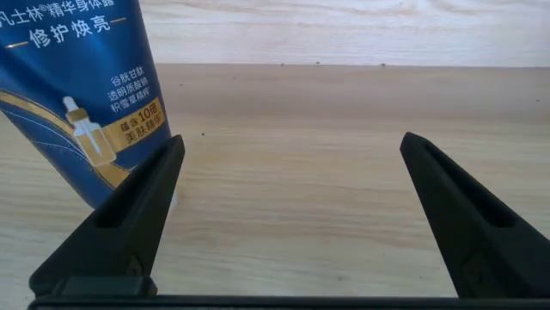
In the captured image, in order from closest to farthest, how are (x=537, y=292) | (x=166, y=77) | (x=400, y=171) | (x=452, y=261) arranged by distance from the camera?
(x=537, y=292), (x=452, y=261), (x=400, y=171), (x=166, y=77)

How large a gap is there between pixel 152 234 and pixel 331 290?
0.310ft

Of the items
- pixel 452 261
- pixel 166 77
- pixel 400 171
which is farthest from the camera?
pixel 166 77

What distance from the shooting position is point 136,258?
77 mm

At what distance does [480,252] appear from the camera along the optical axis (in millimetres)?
74

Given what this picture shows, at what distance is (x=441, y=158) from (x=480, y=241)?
0.035 meters

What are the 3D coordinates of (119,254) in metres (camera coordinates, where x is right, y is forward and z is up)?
(-0.038, 0.069, -0.024)

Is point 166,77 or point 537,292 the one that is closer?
point 537,292

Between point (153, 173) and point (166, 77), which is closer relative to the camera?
point (153, 173)

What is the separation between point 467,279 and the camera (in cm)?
8.0

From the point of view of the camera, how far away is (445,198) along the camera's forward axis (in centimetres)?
8.9

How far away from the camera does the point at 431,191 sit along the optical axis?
0.098 meters

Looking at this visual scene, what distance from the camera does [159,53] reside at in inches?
15.38

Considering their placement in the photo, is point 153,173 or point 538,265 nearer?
point 538,265

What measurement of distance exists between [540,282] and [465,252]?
2.0 centimetres

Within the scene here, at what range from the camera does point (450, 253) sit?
0.288 ft

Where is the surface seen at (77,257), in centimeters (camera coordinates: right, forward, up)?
(-4.7, 6.7, -2.4)

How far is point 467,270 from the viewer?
80 millimetres

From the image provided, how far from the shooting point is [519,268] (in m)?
0.064

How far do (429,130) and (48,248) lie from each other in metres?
0.281

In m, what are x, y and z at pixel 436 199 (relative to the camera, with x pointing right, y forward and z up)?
(0.056, 0.095, -0.015)

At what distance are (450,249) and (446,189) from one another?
1.9cm

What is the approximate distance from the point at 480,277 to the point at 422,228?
0.306 ft
